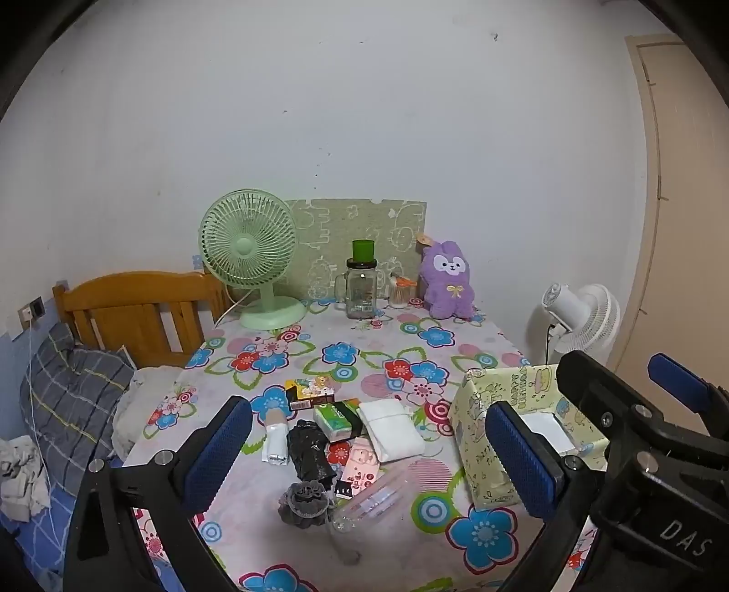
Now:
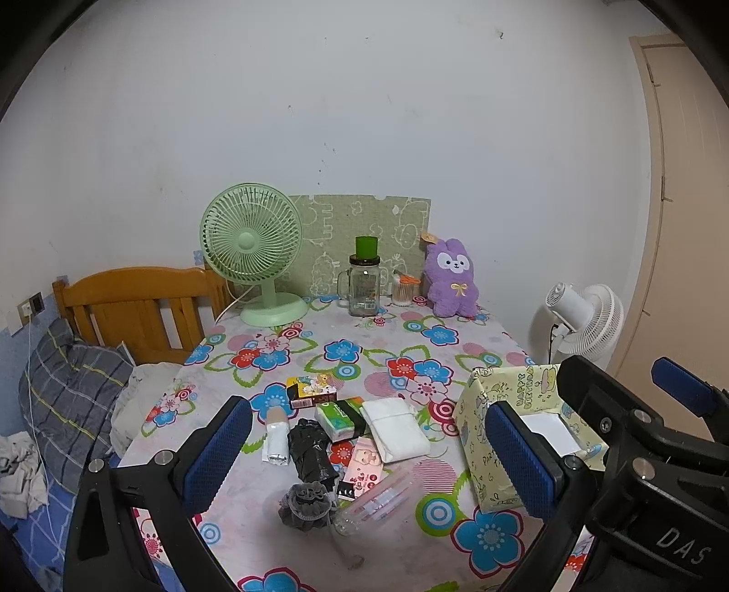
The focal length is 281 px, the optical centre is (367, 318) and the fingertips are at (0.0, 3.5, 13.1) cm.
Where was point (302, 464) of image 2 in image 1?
[301, 464]
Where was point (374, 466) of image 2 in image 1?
[371, 466]
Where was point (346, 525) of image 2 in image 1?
[343, 522]
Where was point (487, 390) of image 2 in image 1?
[480, 390]
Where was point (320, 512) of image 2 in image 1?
[317, 509]
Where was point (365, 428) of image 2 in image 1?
[361, 428]
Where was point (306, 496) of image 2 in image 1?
[305, 494]
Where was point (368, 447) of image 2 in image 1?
[365, 447]
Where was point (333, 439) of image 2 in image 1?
[331, 440]
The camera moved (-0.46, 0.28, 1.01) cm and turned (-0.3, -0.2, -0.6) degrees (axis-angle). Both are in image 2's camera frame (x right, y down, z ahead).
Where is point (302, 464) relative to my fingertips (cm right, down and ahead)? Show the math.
Match in image 1: (301, 464)
Lens distortion: too large to triangulate
Depth by eye ≈ 28.3 cm
Right of the camera ≈ -7.4 cm
Down from the camera ≈ 16.7 cm
Offset = (right, down, depth) - fingertips = (-7.4, 16.7, 28.3) - (0.0, 3.5, 13.1) = (-7.4, 13.2, 15.2) cm
Would closing now pinch that exact spot? no
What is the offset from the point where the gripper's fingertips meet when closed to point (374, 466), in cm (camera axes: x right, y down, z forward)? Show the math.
Match in image 1: (371, 466)
Lens distortion: too large to triangulate
Depth by eye ≈ 29.7 cm
Right of the camera ≈ 0.8 cm
Down from the camera ≈ 17.4 cm
Offset = (right, down, depth) - fingertips = (0.8, 17.4, 29.7) - (0.0, 3.5, 13.1) = (0.8, 13.9, 16.6) cm
Would closing now pinch that exact spot? no
